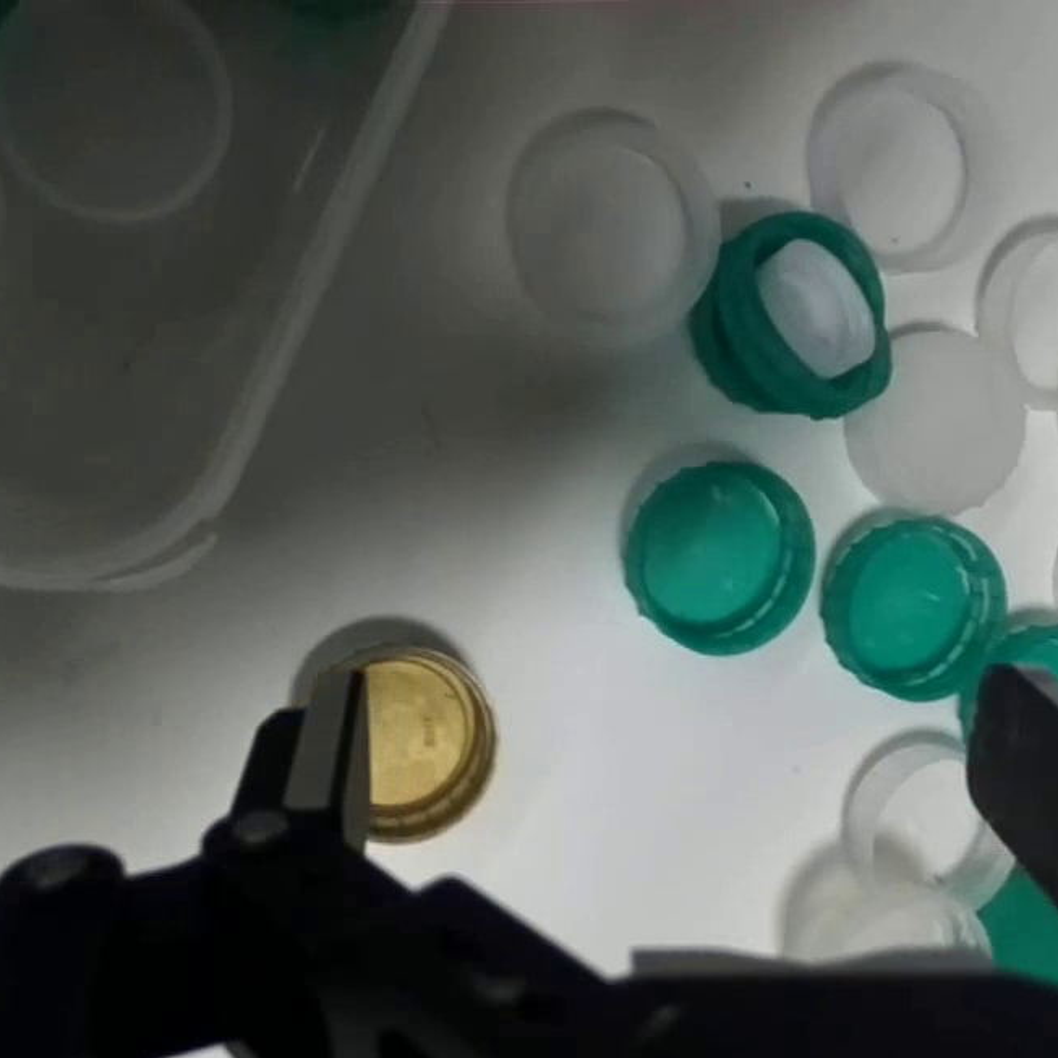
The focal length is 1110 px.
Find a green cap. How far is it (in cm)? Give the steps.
Location: (721, 545)
Edge pixels: (661, 630), (783, 481)
Apparent size = sqrt((783 - 661)^2 + (630 - 481)^2) = 193 px
True size: about 4.1 cm
Distance from the camera = focal length * true size / apparent size = 1110 * 4.1 / 193 = 23.6 cm
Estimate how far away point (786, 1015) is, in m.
0.085
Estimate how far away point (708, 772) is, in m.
0.244
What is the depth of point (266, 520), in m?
0.214
